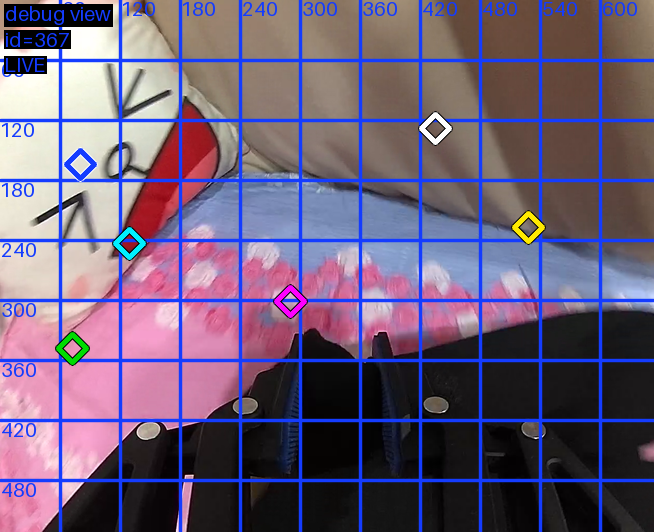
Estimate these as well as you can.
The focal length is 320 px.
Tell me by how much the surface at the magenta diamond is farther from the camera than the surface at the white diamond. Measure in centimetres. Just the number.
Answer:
5.7
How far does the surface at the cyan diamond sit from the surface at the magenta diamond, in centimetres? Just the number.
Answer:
19.4
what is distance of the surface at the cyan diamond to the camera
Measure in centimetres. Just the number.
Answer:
31.3
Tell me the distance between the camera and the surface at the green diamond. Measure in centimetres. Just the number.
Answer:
28.7
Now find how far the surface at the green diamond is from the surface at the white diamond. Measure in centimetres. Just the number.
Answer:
46.3
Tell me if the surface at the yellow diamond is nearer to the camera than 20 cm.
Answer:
nope
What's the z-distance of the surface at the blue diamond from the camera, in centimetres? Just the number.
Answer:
22.4
